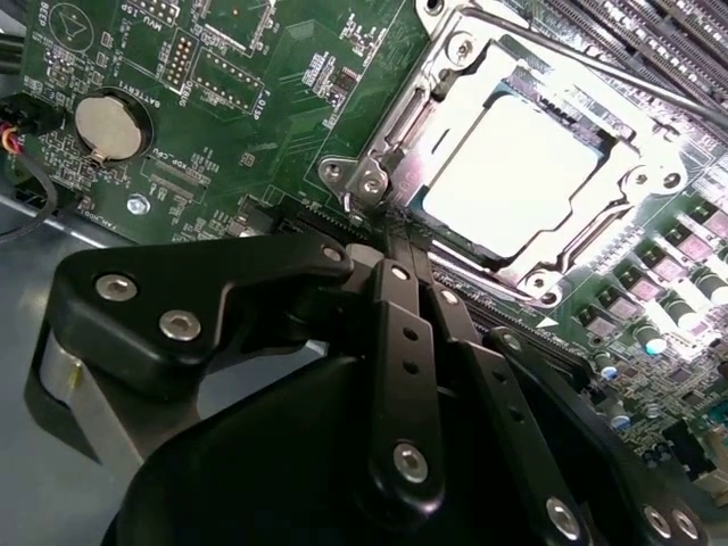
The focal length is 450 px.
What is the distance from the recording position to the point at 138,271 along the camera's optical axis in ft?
0.26

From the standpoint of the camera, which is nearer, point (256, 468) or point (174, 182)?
point (256, 468)

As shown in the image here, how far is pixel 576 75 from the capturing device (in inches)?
4.98

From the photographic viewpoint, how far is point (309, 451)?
0.07m

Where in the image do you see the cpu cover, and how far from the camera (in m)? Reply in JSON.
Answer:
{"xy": [400, 134], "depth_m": 0.134}

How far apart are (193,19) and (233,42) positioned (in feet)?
0.04

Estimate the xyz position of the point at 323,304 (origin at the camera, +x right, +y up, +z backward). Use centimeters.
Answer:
(-0.9, -0.8, -10.7)

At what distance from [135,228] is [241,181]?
4.5cm

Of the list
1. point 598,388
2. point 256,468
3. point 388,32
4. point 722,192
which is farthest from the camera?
point 598,388

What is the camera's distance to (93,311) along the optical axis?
6.7 centimetres

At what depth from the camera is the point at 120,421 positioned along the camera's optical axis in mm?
64

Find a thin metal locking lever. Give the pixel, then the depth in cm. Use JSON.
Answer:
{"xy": [614, 76], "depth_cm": 12.7}

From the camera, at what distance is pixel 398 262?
0.12 m

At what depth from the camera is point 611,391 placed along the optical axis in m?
0.20

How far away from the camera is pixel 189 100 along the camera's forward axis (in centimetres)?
13.7

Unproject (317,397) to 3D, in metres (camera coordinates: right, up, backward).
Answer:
(-0.008, -0.022, -0.077)

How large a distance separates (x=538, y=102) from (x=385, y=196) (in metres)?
0.05

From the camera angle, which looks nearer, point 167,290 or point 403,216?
point 167,290

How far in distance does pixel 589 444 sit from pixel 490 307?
86 mm

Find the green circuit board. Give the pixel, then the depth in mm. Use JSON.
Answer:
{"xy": [262, 104], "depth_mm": 137}
